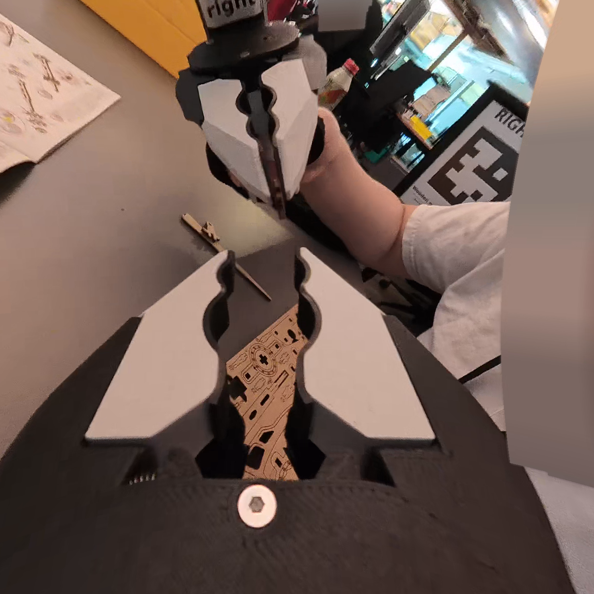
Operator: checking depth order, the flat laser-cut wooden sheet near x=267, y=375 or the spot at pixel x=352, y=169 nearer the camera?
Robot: That's the flat laser-cut wooden sheet near x=267, y=375.
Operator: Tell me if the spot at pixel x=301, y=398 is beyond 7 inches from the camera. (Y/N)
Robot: N
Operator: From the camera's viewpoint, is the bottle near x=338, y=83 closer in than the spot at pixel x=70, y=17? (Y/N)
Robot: N
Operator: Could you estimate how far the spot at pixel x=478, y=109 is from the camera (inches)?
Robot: It's about 28.3 inches away.
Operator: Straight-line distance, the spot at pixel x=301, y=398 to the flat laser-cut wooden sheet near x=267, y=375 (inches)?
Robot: That's roughly 5.9 inches.
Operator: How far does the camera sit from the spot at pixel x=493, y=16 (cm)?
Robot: I'd estimate 502.3 centimetres.
